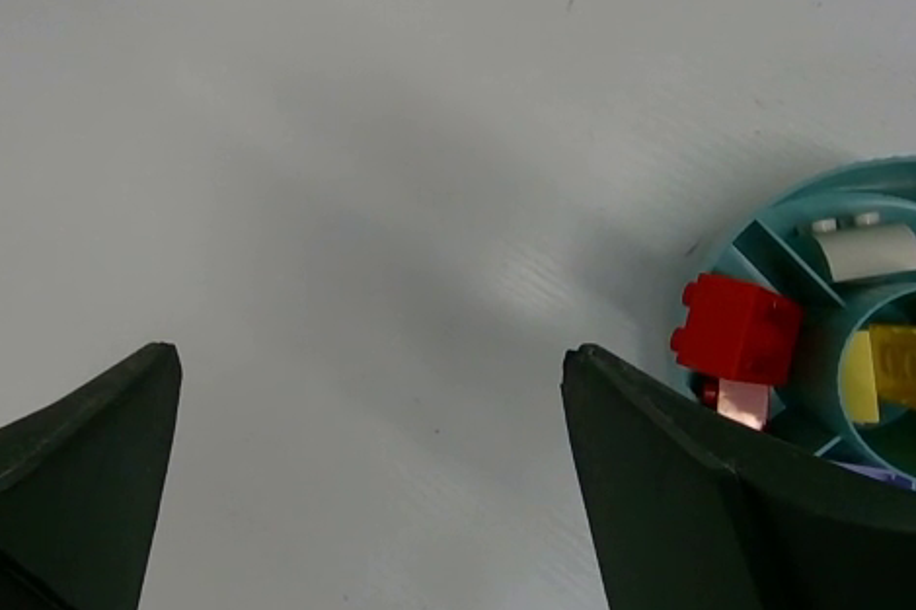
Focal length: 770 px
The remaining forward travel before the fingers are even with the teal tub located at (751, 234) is 10.0 cm.
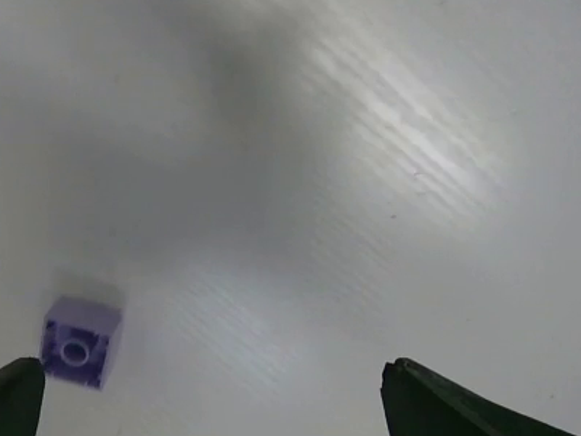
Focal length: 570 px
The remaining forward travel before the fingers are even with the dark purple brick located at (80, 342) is 6.9 cm.
